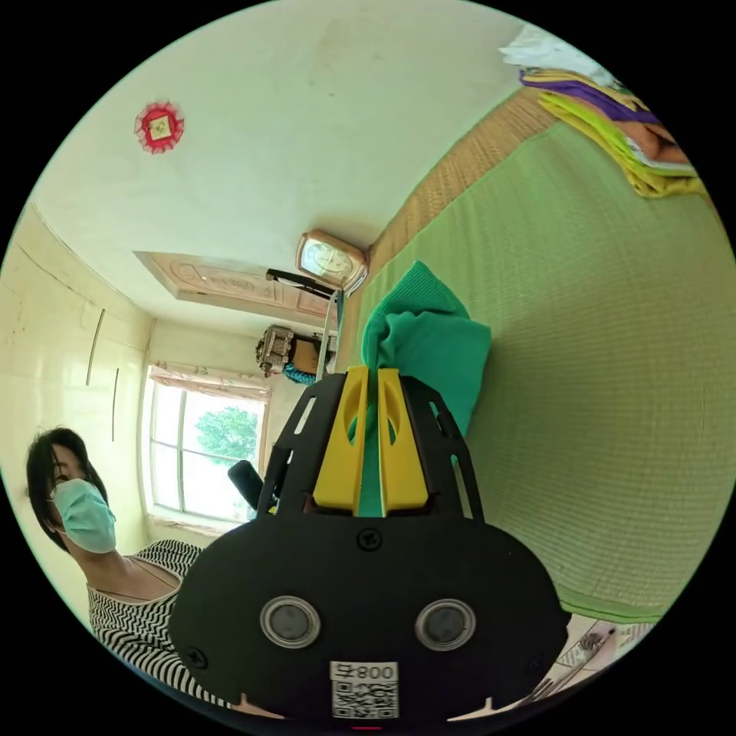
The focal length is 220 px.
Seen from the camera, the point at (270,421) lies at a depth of 3.14 m.
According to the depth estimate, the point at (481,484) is 0.28 m from the camera.
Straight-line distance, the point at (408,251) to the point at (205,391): 3.44 m.
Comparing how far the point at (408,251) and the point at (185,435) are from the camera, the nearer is the point at (408,251).
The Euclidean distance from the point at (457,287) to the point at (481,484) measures 0.38 m.
